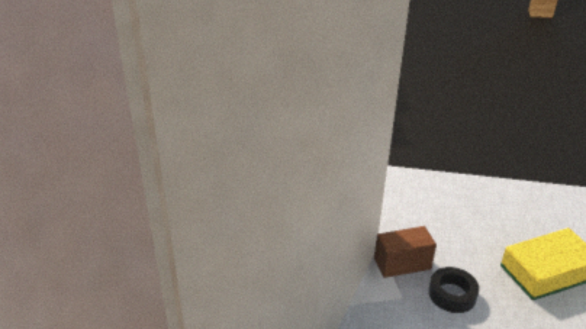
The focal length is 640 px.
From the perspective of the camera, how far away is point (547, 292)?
0.78 metres

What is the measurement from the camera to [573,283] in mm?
794

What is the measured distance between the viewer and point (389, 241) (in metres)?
0.79

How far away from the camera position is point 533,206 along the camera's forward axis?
90.4 centimetres

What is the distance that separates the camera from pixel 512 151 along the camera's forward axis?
2393mm

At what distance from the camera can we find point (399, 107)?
2.59 meters

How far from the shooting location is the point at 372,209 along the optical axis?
73.3 centimetres

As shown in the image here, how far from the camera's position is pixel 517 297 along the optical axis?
0.79m
